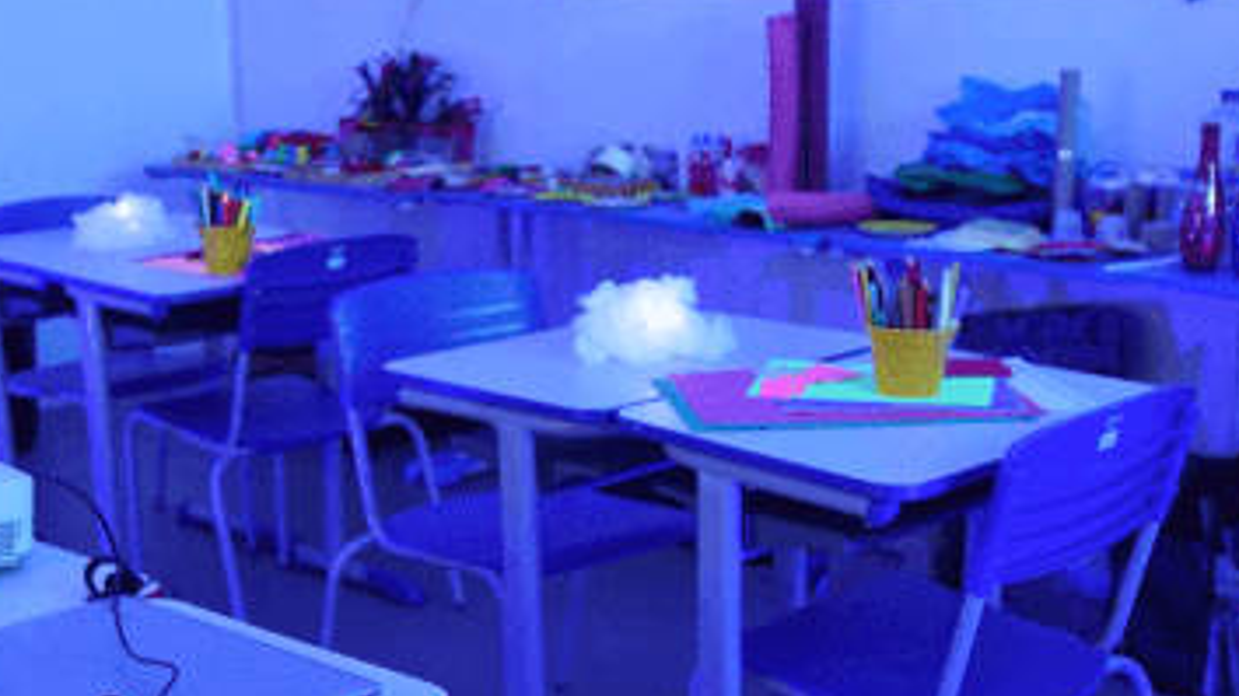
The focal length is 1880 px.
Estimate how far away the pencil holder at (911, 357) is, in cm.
241.4
